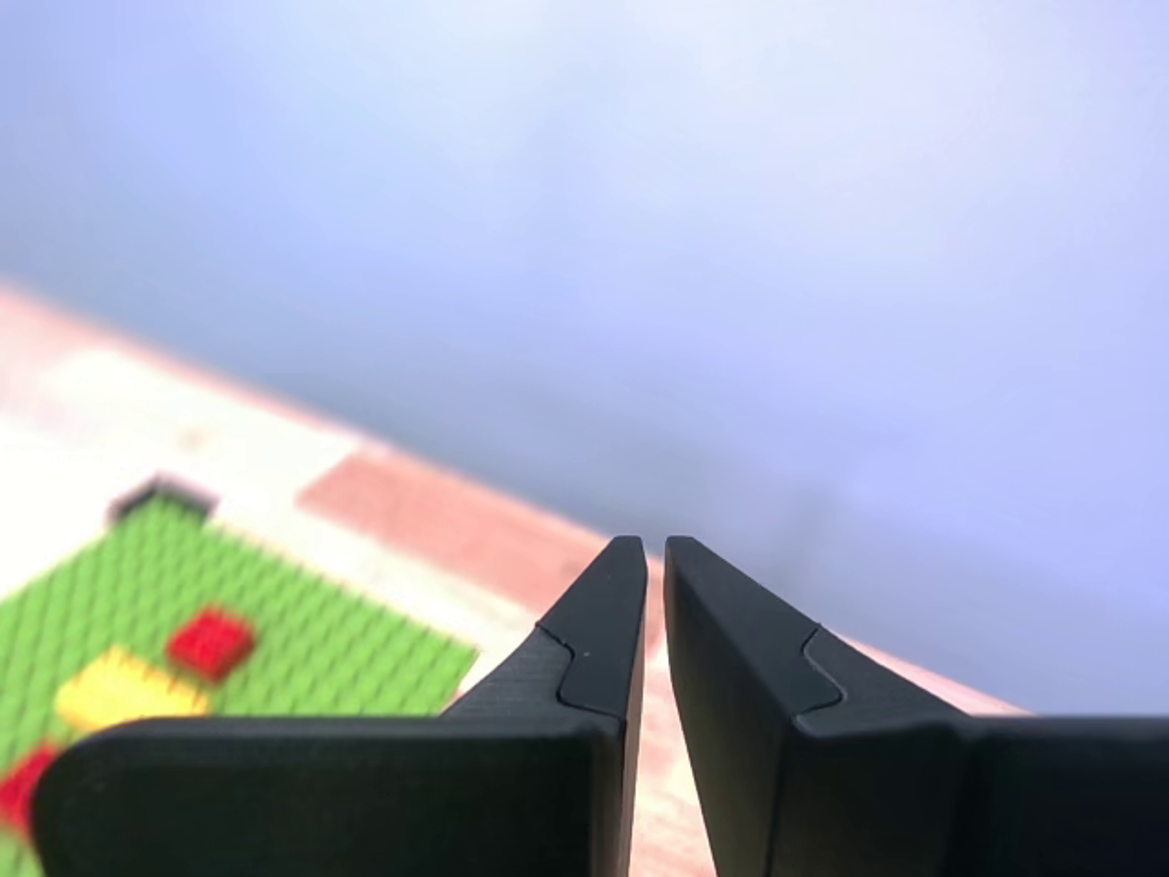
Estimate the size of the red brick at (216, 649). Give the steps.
Physical size ≈ 3.8 cm
Opposite edges: (188, 621), (235, 668)
Size in pixels = sqrt((235 - 188)^2 + (668 - 621)^2) = 66 px
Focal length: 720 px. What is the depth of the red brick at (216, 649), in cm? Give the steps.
Depth = focal length * physical size / size in pixels = 720 * 3.8 / 66 = 41.5 cm
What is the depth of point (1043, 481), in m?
0.925
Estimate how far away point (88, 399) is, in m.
0.591
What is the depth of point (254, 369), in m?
1.365
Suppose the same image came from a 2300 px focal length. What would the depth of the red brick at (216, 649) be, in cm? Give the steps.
Depth = focal length * physical size / size in pixels = 2300 * 3.8 / 66 = 132.4 cm
